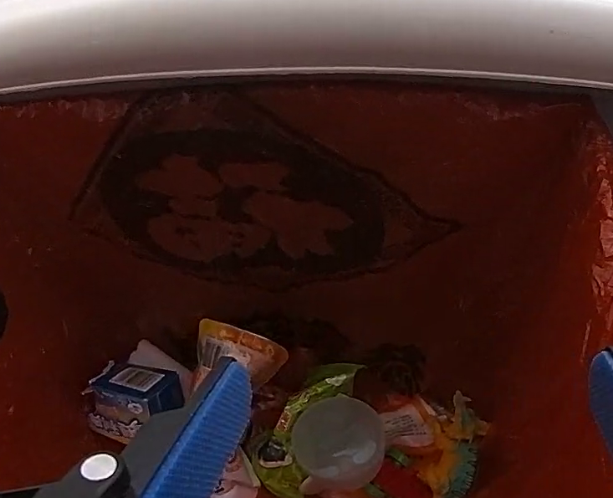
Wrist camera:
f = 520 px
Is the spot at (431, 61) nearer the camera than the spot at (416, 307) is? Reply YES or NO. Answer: YES
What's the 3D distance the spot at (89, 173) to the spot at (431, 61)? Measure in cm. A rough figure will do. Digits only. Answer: 19
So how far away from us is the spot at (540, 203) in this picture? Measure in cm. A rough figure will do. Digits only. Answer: 21
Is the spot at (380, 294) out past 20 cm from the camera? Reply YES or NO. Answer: YES
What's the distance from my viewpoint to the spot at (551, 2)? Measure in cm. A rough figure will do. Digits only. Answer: 14
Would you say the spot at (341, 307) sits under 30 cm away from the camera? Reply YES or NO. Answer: NO
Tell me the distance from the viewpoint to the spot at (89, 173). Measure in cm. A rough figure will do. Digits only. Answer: 26
